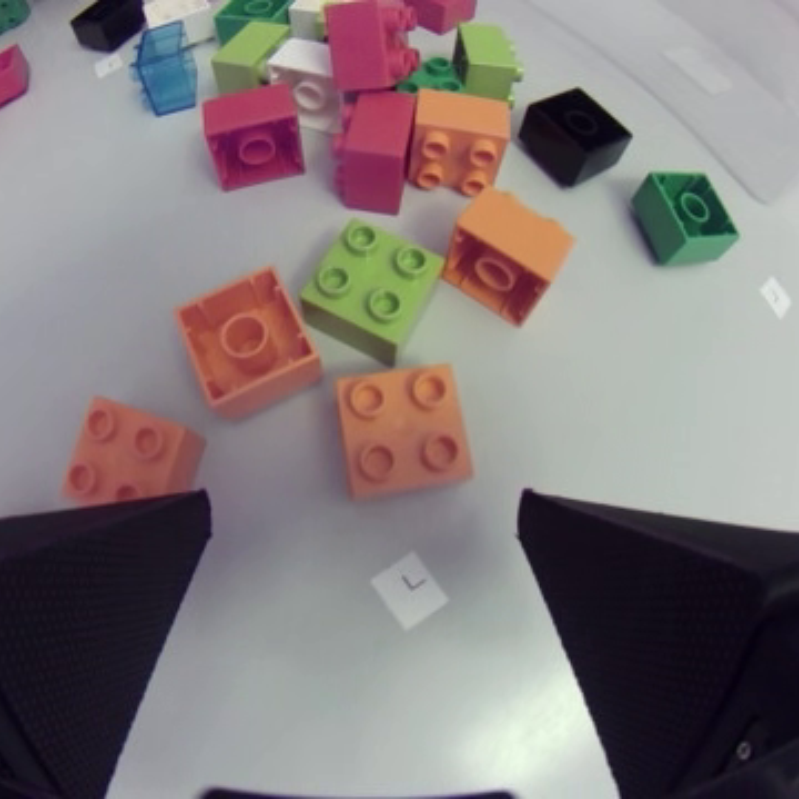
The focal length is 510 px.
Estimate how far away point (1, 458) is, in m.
0.14
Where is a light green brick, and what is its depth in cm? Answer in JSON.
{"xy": [373, 282], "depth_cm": 14.1}
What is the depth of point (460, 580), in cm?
13.3
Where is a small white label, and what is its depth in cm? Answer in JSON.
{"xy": [409, 589], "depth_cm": 13.2}
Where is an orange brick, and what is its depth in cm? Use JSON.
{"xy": [402, 429], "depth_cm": 12.7}
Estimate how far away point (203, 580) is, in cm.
13.2
